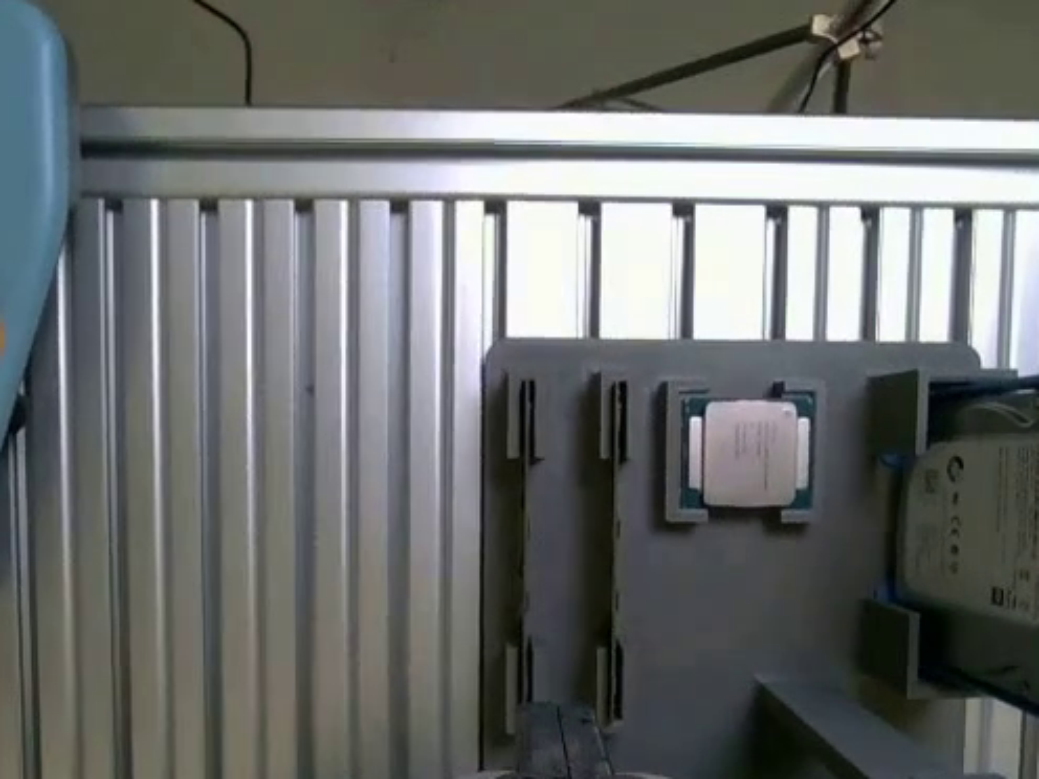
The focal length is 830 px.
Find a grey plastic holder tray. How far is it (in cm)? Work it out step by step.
Pixel: (631, 612)
Edges: (484, 566), (884, 571)
Size in the image = √((884 − 484)² + (571 − 566)²) = 400 px
True size ≈ 17.1 cm
Depth = focal length × true size ÷ size in the image = 830 × 17.1 ÷ 400 = 35.5 cm
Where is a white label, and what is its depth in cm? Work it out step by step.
Pixel: (1012, 518)
Edges: (1005, 619), (1020, 435)
Size in the image = √((1020 − 1005)² + (619 − 435)²) = 185 px
True size ≈ 6.1 cm
Depth = focal length × true size ÷ size in the image = 830 × 6.1 ÷ 185 = 27.4 cm
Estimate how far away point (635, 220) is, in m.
0.352
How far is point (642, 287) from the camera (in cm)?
35.3
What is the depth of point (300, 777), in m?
0.361
